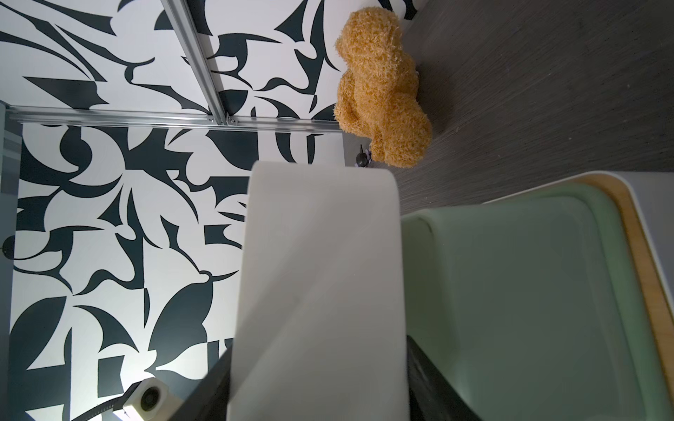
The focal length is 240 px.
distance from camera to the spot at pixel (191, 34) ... 430 millimetres
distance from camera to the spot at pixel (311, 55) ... 544 millimetres
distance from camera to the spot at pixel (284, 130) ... 833 millimetres
